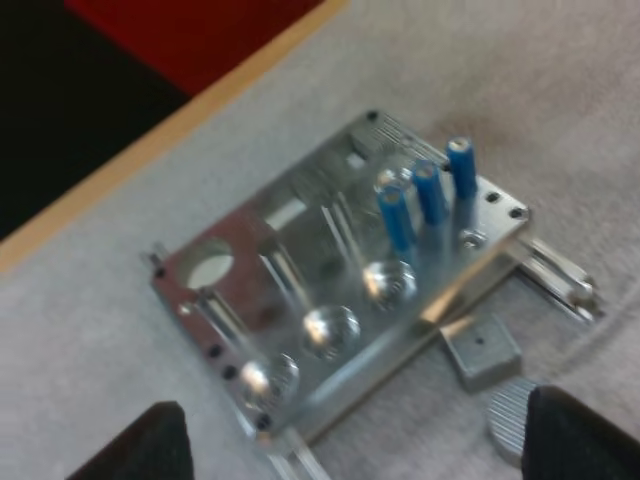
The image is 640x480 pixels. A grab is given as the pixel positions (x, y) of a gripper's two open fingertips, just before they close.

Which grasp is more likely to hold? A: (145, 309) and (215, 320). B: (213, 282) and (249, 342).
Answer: B

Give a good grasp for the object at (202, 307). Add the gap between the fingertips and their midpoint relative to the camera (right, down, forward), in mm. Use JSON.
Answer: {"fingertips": [[200, 336], [244, 299]], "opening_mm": 39, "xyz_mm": [-76, 46, 423]}

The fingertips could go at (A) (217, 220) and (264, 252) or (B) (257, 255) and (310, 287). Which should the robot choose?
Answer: B

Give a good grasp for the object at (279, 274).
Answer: [[259, 284], [307, 256]]

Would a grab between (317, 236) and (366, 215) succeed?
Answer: Yes

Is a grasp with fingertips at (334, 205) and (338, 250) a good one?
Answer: Yes

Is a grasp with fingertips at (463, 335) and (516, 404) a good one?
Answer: No

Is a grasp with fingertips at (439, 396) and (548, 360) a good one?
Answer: Yes

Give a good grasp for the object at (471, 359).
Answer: [[441, 396], [520, 320]]

